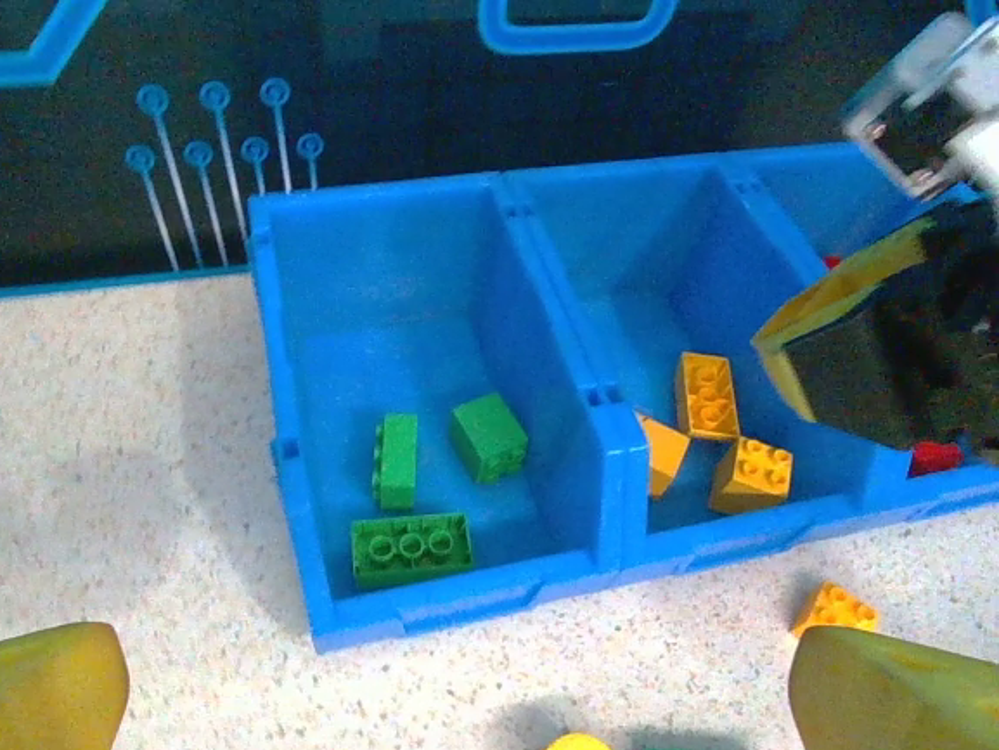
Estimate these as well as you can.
Across the image, toward the yellow brick located at 705,376, which way does the green lego located at 404,549 need to go? Left or right?
Answer:
right
Vertically in the frame, which direction is the green lego located at 404,549 from the yellow brick located at 705,376: down or up?
Answer:
down
